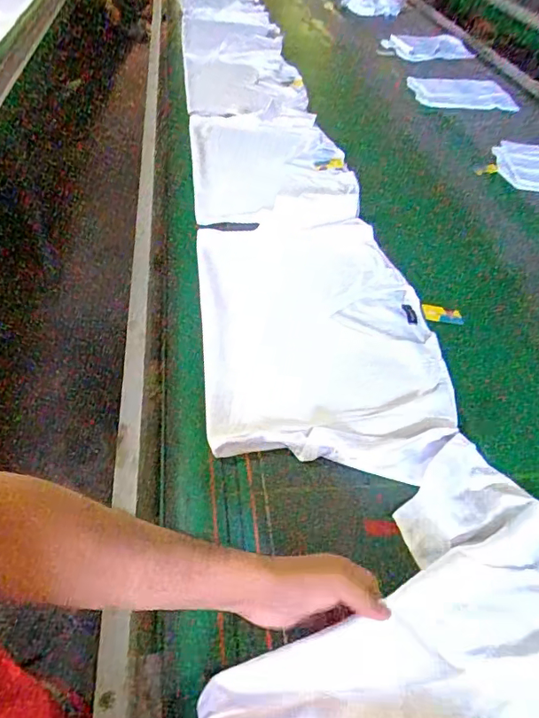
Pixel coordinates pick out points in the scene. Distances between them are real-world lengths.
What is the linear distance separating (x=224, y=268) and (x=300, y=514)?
515 mm

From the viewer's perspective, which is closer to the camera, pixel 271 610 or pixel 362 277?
pixel 271 610

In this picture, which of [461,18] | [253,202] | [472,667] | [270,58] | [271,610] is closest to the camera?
[271,610]

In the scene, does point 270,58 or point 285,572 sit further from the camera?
point 270,58

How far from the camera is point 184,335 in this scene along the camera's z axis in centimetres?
86.0

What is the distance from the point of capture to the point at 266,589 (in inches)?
17.53

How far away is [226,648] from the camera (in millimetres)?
514

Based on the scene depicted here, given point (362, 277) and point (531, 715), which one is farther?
point (362, 277)

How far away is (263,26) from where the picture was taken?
188.5 cm

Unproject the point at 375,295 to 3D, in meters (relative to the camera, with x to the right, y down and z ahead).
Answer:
(0.185, -0.111, 0.899)

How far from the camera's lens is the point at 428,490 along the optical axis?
0.637 metres

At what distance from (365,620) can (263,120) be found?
3.996 ft

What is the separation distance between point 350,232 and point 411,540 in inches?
24.36

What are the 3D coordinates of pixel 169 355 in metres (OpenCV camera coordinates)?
(-0.165, -0.007, 0.849)

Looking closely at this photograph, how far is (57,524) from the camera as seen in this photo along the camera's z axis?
39.9 cm

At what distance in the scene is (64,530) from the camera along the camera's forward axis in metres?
0.401

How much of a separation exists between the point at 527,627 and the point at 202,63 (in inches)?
69.87

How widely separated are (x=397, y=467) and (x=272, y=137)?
39.02 inches

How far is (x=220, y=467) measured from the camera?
0.649 m

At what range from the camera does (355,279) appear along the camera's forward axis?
936 millimetres

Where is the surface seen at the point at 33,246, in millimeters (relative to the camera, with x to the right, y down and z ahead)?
(-466, -221, 1014)

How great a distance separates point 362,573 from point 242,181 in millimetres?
1119

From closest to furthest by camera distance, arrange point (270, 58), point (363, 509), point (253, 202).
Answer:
point (363, 509)
point (253, 202)
point (270, 58)
